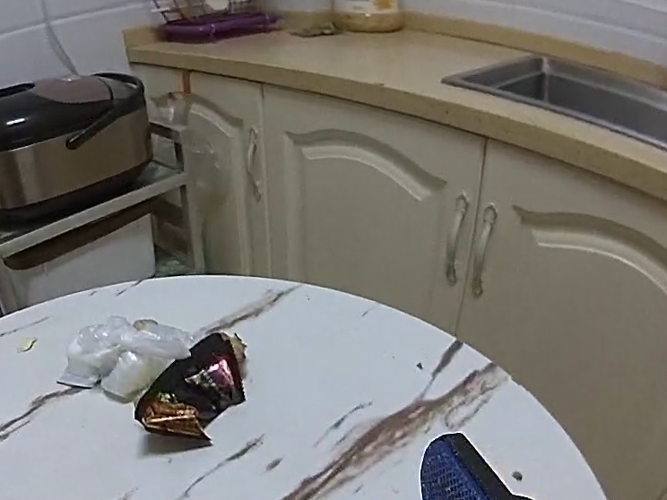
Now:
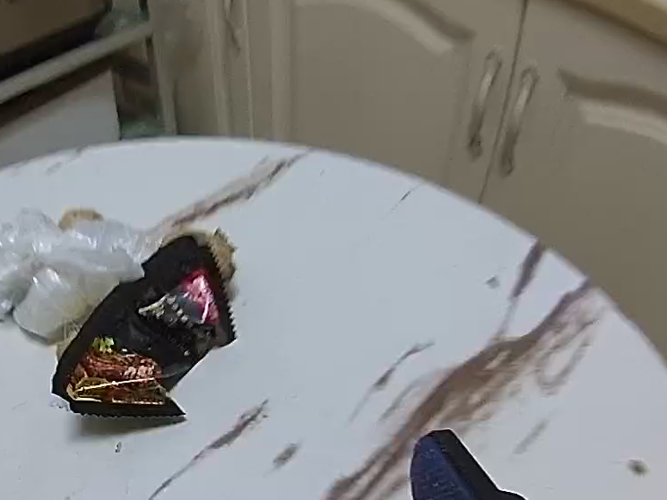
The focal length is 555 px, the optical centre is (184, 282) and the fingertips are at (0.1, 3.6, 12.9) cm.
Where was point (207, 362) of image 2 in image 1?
[227, 413]
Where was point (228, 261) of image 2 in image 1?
[241, 352]
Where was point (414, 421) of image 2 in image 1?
[356, 447]
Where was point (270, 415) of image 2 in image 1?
[264, 442]
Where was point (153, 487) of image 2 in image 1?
[191, 481]
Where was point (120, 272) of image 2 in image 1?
[176, 354]
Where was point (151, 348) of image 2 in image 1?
[192, 401]
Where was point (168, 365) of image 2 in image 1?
[203, 411]
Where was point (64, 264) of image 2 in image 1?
[141, 348]
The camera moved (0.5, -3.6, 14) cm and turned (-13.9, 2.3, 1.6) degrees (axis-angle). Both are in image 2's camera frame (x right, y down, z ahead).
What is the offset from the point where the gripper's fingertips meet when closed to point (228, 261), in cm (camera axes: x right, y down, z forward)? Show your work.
Same point in image 1: (241, 352)
Lens distortion: small
Corrected for the turn = (241, 352) rotated by (13.9, -2.3, -1.6) degrees = (218, 215)
Parallax in y = 215 - 261 = -46 px
Pixels from centre = 215 - 282 = -67 px
Depth = (focal length * move down - pixels from centre * move ahead) / parallax = (555 * (-3.6) - (-67) * 14) / (-46) = (-1998 - (-938)) / (-46) = -1060 / (-46) = 23.0 cm
Right of the camera = (x - centre x) * depth / focal length = (228 - 184) * 23.0 / 555 = 1.8 cm
Down from the camera = (y - centre y) * depth / focal length = (261 - 282) * 23.0 / 555 = -0.9 cm
From the fingertips = (right, down, depth) - fingertips = (1.8, -0.9, 23.0) - (0.1, 3.6, 12.9) = (1.7, -4.5, 10.1) cm
Would closing now pinch that exact spot? no
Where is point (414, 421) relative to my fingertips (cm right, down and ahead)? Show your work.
Same point in image 1: (356, 447)
Lens distortion: significant, but it mostly cancels in the depth
Corrected for the turn = (356, 447) rotated by (13.9, -2.3, -1.6) degrees = (328, 302)
Parallax in y = 302 - 421 = -119 px
Pixels from centre = 302 - 282 = 20 px
Depth = (focal length * move down - pixels from centre * move ahead) / parallax = (555 * (-3.6) - 20 * 14) / (-119) = (-1998 - 280) / (-119) = -2278 / (-119) = 19.1 cm
Right of the camera ≈ 8.7 cm
Down from the camera ≈ 5.3 cm
From the fingertips = (right, down, depth) - fingertips = (8.7, 5.3, 19.1) - (0.1, 3.6, 12.9) = (8.6, 1.7, 6.2) cm
Would closing now pinch that exact spot? no
